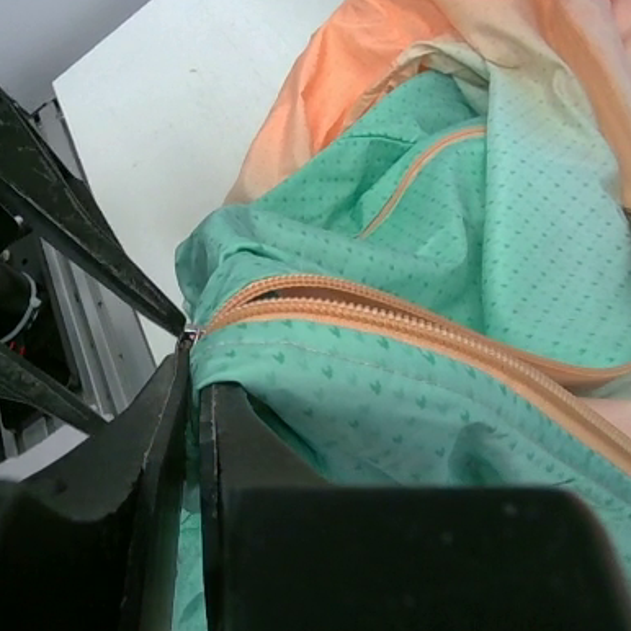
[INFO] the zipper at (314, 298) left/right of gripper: right
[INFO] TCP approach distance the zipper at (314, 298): 2 centimeters
